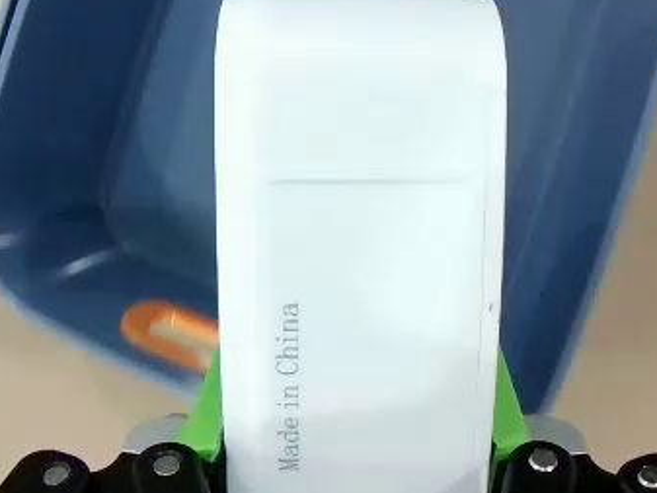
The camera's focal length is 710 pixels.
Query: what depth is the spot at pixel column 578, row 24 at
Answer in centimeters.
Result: Roughly 26 cm.
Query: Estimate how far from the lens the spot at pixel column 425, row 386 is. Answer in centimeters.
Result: I'd estimate 11 cm.
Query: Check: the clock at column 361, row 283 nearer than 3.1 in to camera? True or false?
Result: false
